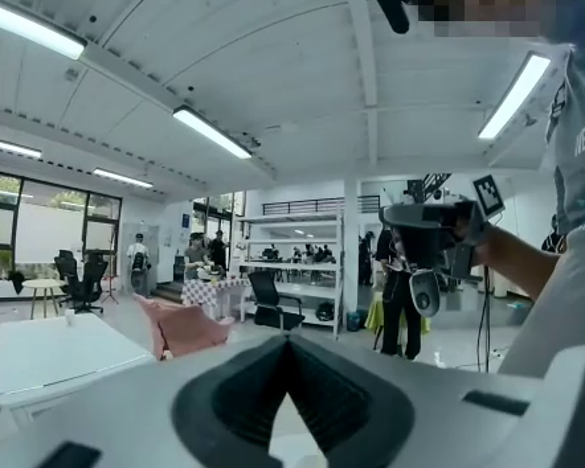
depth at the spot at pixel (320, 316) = 285.2 cm
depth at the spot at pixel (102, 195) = 360.7 cm
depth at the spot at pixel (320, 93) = 181.1 cm
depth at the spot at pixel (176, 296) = 384.4 cm
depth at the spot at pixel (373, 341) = 233.8 cm
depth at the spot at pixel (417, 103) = 171.1 cm
